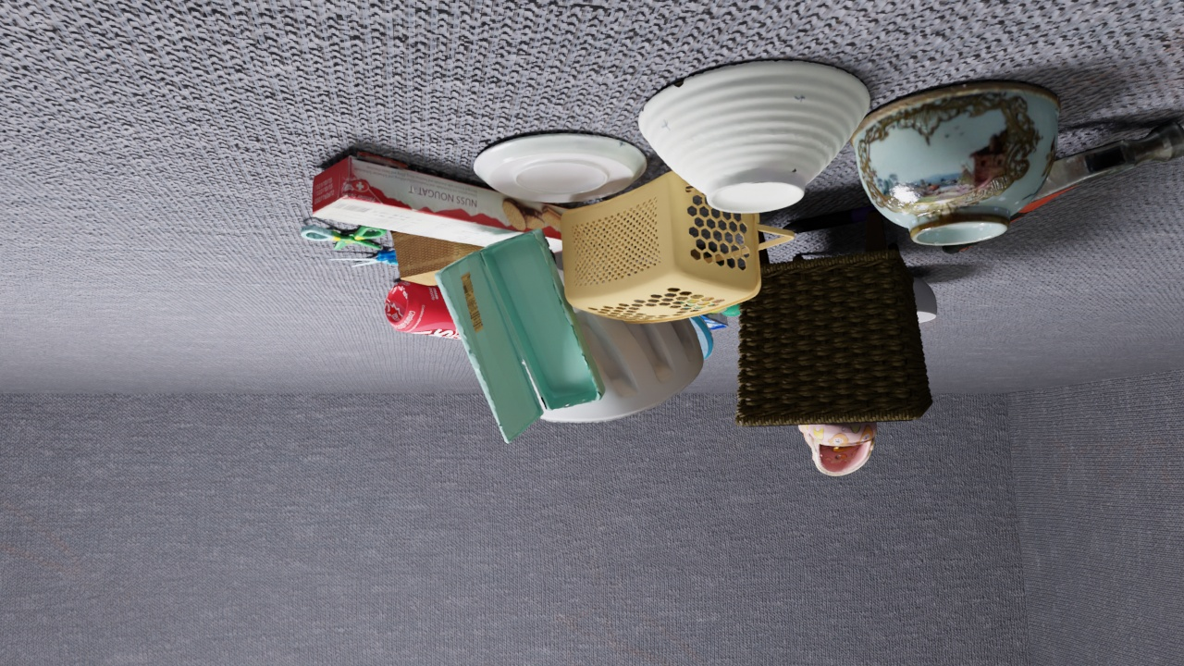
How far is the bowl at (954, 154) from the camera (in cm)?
68.6
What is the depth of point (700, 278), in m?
1.111
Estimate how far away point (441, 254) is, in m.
0.902
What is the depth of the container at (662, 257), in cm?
82.6
